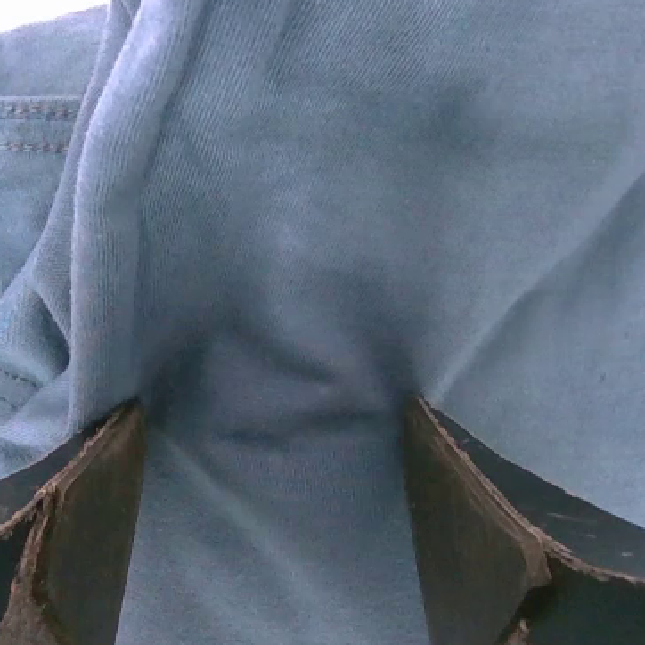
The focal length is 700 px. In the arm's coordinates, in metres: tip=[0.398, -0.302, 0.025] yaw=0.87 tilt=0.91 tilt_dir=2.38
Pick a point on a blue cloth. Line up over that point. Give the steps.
Blue cloth: pixel (448, 189)
Spot straight below the gripper: (271, 419)
Gap right in the image ~ 0.032 m
Gap up in the image ~ 0.044 m
Image right, in the arm's axes = (cos(yaw), sin(yaw)) = (cos(0.87), sin(0.87)) = (0.645, 0.764)
Image up, in the arm's axes = (-sin(yaw), cos(yaw)) = (-0.764, 0.645)
Move = gap right * image right + gap up * image up = 0.032 * (0.645, 0.764) + 0.044 * (-0.764, 0.645) = (-0.013, 0.053) m
New position = tip + move = (0.398, -0.302) + (-0.013, 0.053) = (0.385, -0.249) m
Distance to move = sqrt((-0.013)**2 + 0.053**2) = 0.055 m
Lined up before moving (within 0.02 m)? 0.055 >= 0.02, so no
